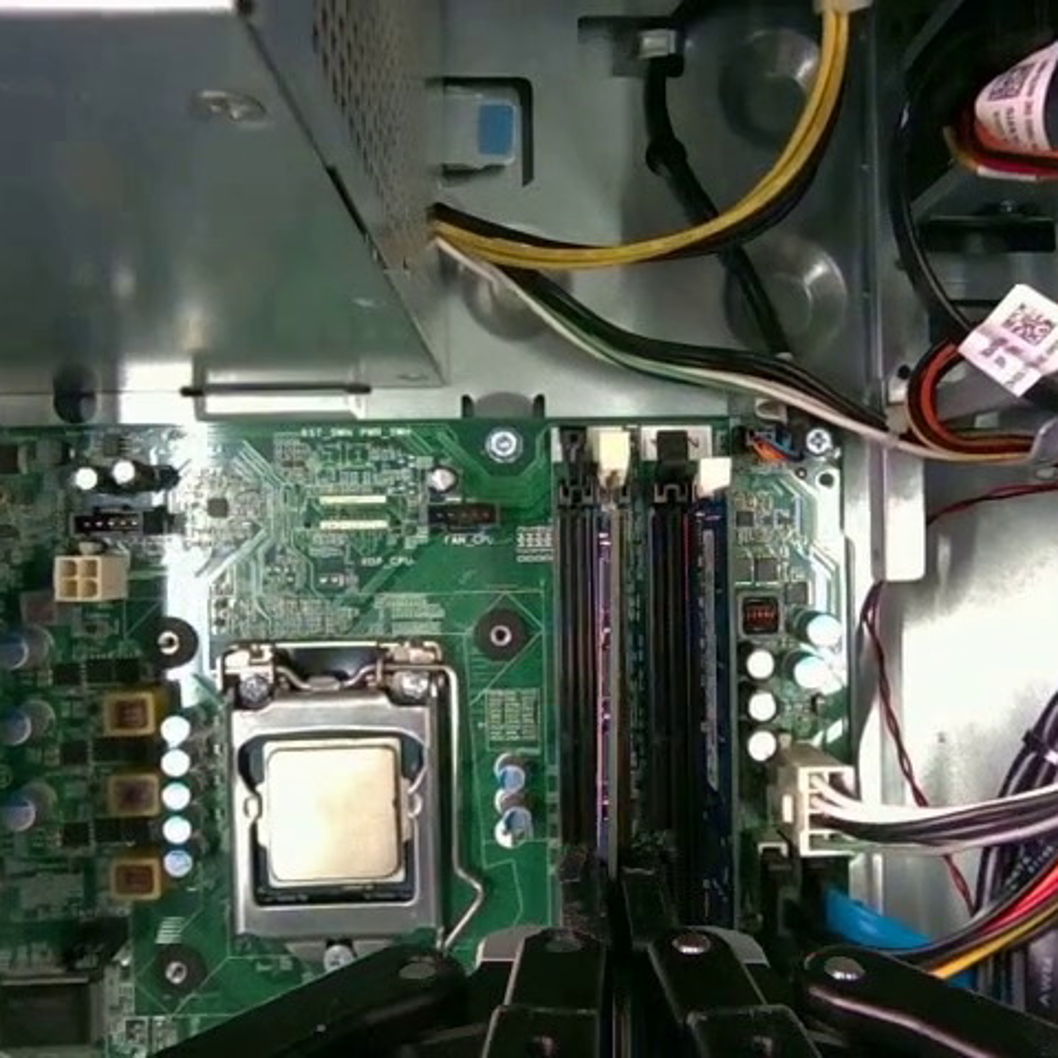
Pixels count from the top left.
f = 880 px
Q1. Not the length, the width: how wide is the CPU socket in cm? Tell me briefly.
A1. The CPU socket has a width of 4.5 centimeters.

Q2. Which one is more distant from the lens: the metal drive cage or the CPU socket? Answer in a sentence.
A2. When the metal drive cage and the CPU socket are compared by camera distance, the farther is the CPU socket.

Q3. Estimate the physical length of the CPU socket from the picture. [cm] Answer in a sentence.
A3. A ruler laid along the CPU socket would read about 6.6 centimeters.

